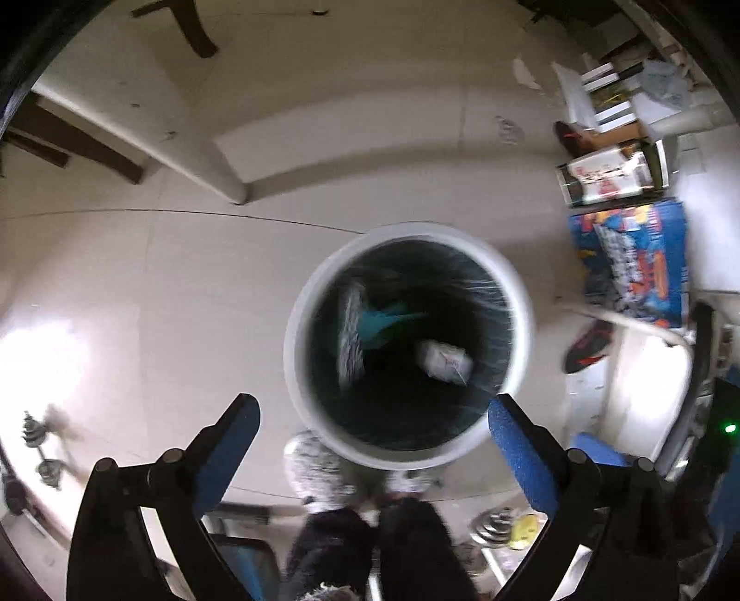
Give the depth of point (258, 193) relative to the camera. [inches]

18.1 inches

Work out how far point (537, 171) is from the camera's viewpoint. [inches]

21.3 inches

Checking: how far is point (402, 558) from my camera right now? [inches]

12.9 inches

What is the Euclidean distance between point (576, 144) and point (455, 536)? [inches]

47.0 inches

